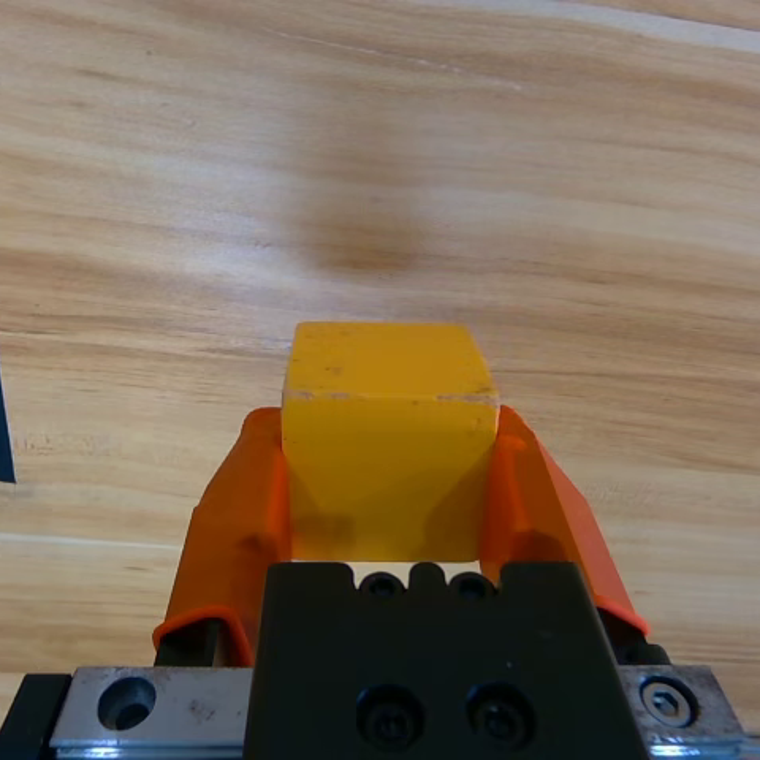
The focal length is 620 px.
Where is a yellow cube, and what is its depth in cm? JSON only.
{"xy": [390, 404], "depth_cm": 12.0}
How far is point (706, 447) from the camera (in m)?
0.26
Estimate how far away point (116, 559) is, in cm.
27.2
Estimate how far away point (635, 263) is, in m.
0.22
